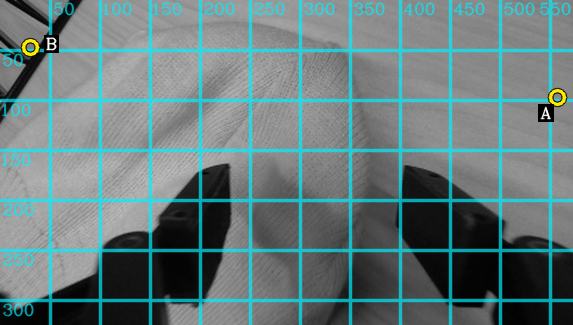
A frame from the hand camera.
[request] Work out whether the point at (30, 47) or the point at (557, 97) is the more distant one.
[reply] the point at (30, 47)
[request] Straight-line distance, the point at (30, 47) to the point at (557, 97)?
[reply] 33cm
